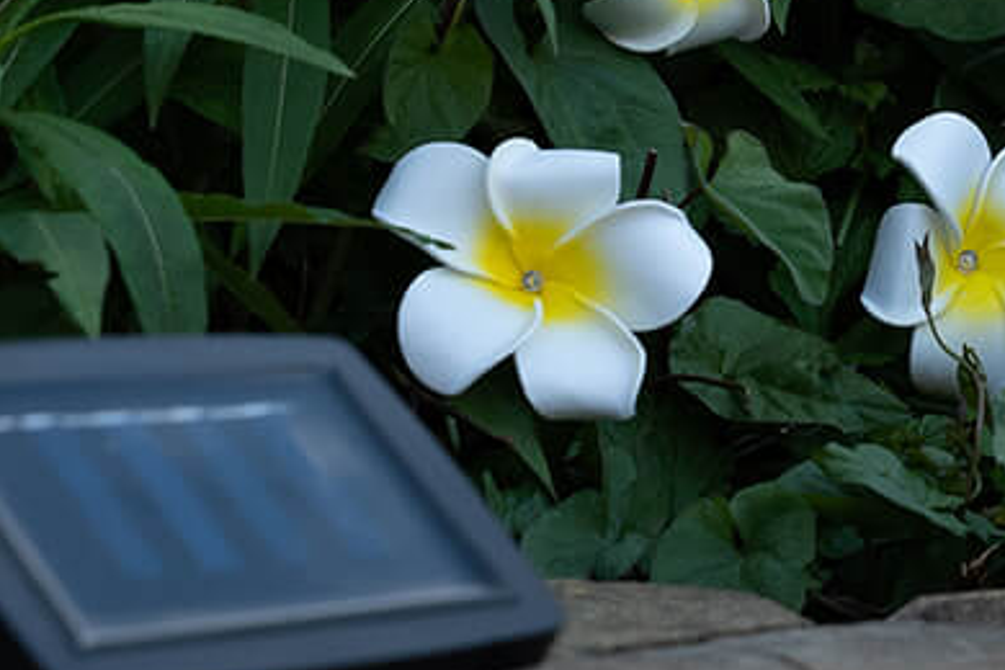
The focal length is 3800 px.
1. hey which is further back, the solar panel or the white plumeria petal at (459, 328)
white plumeria petal
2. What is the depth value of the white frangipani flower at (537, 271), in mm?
965
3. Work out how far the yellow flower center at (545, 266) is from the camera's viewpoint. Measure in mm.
965
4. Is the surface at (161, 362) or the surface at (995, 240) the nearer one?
surface at (161, 362)
